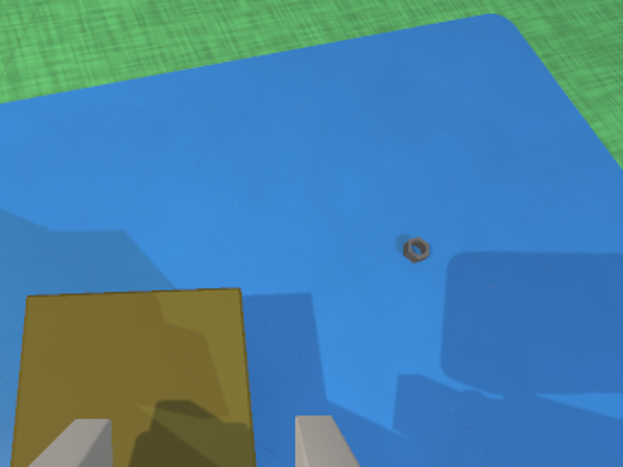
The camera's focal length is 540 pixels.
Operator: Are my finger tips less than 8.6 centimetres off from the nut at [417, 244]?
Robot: No
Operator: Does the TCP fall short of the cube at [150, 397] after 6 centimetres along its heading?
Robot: No
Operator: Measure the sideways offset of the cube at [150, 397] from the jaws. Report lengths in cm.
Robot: Left 1.6 centimetres
